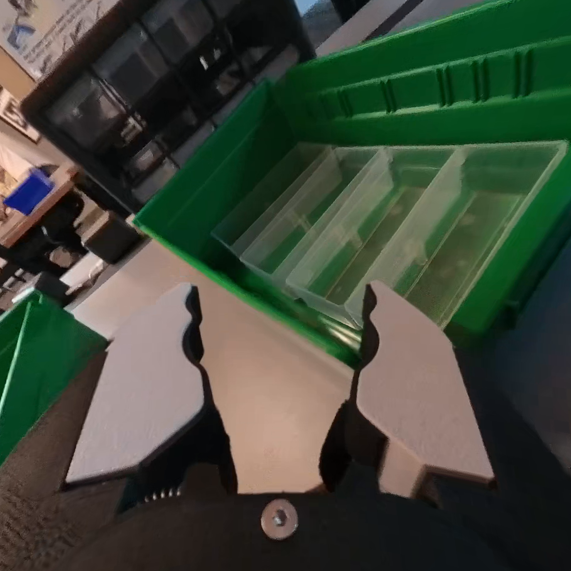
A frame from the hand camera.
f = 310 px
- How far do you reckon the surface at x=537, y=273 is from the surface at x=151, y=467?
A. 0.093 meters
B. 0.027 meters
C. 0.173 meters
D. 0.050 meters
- C.
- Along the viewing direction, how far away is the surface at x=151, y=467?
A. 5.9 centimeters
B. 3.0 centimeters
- A.
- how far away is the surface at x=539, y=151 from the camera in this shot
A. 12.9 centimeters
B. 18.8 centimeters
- B.
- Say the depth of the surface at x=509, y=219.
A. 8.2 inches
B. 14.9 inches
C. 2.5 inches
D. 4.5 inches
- A.
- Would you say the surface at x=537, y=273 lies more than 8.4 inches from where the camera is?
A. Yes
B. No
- B.
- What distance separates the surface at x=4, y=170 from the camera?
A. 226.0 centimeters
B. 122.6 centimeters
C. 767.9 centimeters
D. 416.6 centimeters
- A.
